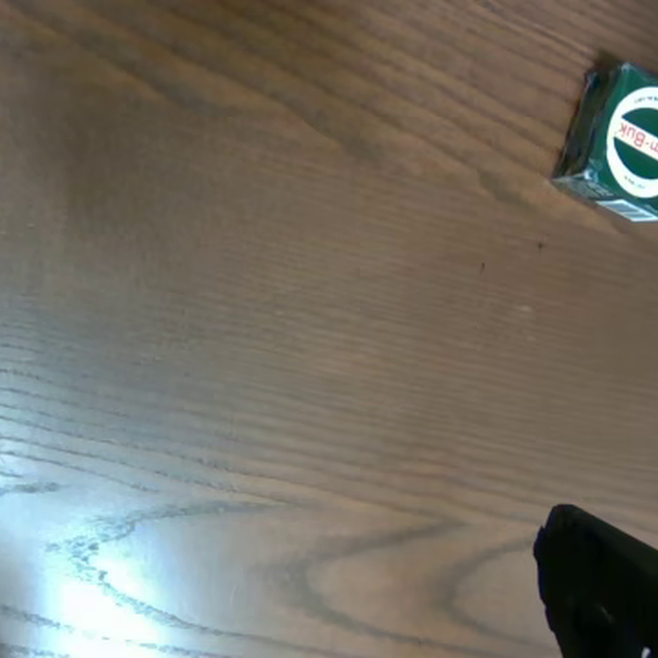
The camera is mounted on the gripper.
| the green box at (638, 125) depth estimate | 0.306 meters |
| tool-frame planar gripper move to the green box | Right: 0.204 meters, up: 0.034 meters |
